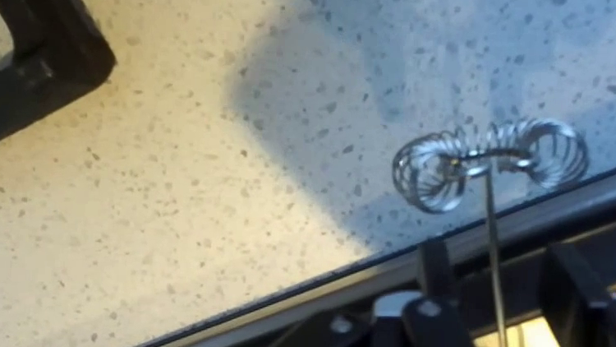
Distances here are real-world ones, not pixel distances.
how far away is the spot at pixel <61, 326> from the spot at pixel <82, 267> -> 1.4 inches
Depth of the spot at pixel <82, 267> minus depth of the spot at pixel <172, 90>? -> 1.5 inches
What's the range from the camera to the spot at pixel <150, 236>? -> 10.1 inches
Give me the depth of the spot at pixel <122, 296>. -> 10.6 inches
What's the as-the-crow-flies distance from the spot at pixel <150, 236> to the spot at pixel <122, 296>? -> 1.3 inches
Could you figure out which of the spot at pixel <538, 279> and the spot at pixel <61, 326> is farther away? -> the spot at pixel <61, 326>
Find the depth of the spot at pixel <289, 317>. -> 9.2 inches
